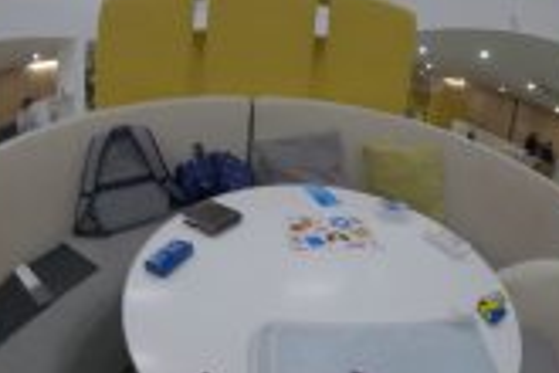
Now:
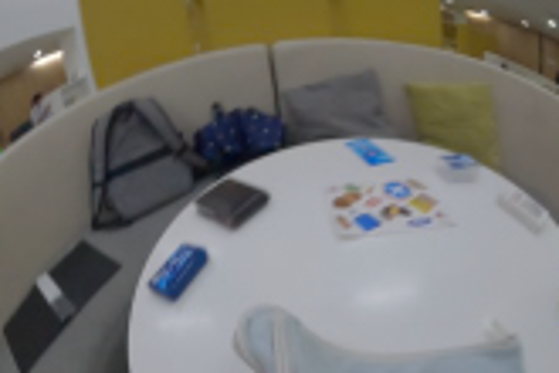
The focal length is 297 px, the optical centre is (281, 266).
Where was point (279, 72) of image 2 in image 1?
[256, 124]
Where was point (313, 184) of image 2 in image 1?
[276, 214]
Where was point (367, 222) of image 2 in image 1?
[315, 241]
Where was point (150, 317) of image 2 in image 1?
[145, 287]
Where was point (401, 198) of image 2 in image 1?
[343, 228]
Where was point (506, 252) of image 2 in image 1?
[425, 269]
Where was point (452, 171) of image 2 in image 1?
[387, 213]
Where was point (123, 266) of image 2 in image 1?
[101, 268]
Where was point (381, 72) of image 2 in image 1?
[344, 134]
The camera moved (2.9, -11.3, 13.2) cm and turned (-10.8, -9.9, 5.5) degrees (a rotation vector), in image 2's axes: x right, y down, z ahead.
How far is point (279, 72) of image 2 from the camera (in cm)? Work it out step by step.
Same point in image 1: (256, 124)
Lens distortion: too large to triangulate
Depth by eye ~ 108.7 cm
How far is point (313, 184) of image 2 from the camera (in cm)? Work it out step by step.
Same point in image 1: (276, 214)
Lens distortion: small
Corrected for the turn = (276, 214) rotated by (10.8, 9.9, -5.5) degrees = (321, 151)
Parallax in y = 151 - 184 = -33 px
Pixels from centre = 151 - 266 = -115 px
Depth = (focal length * move down - pixels from centre * move ahead) / parallax = (297 * (-11.3) - (-115) * 13.2) / (-33) = (-3356.1 - (-1518)) / (-33) = -1838.1 / (-33) = 55.7 cm
